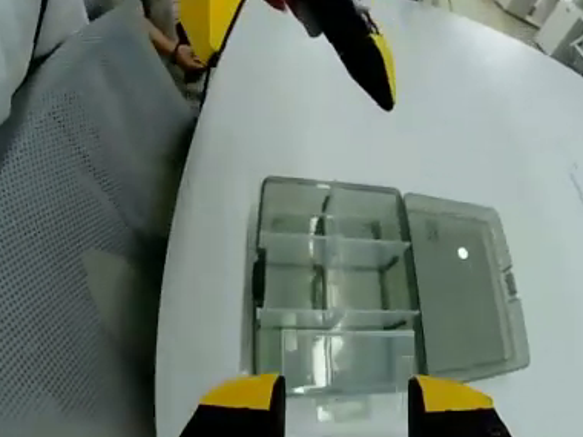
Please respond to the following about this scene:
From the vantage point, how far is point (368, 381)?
0.22 metres

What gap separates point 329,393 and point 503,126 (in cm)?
45.7

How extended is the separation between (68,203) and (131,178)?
0.07 metres

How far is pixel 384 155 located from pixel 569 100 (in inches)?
24.82

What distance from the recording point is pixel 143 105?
10.62 inches

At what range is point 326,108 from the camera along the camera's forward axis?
1.209 ft

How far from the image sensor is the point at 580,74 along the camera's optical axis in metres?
2.21

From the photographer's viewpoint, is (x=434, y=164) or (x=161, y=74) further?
(x=434, y=164)

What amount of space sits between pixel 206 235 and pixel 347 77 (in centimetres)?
28.2

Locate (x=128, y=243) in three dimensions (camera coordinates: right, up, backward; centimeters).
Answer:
(-14.3, -1.9, -25.6)

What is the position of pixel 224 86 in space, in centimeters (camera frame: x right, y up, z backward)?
(-8.6, 16.0, -37.1)

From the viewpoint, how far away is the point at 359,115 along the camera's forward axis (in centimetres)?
36.9

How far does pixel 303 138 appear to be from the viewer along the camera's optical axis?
0.34 meters

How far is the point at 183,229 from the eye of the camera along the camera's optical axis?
275mm

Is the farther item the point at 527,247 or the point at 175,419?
the point at 527,247

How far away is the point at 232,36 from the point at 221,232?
0.33 meters

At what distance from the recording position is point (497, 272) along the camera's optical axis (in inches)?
10.14

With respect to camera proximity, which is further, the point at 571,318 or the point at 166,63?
the point at 166,63

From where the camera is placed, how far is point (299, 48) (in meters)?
0.43

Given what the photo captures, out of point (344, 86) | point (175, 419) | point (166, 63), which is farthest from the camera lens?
point (166, 63)

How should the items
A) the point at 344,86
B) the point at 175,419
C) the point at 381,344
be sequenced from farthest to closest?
the point at 344,86
the point at 381,344
the point at 175,419

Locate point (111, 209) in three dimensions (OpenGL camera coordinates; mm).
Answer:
(-152, 9, -243)

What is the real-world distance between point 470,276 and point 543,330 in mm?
127
